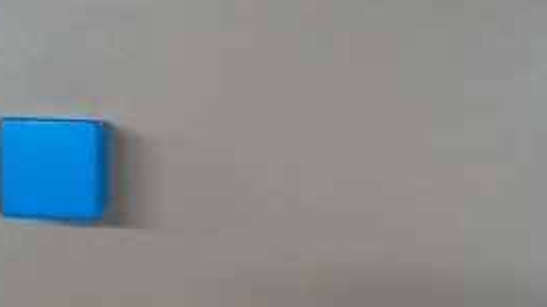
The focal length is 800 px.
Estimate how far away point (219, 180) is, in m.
0.443
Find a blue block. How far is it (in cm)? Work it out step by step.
Pixel: (54, 159)
Opposite edges: (53, 120), (53, 219)
Span in the image = 219 - 120 = 99 px
Physical span ≈ 4.8 cm
Depth = focal length * physical span / span in the image = 800 * 4.8 / 99 = 38.8 cm
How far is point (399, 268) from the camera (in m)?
0.459
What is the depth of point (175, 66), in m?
0.430
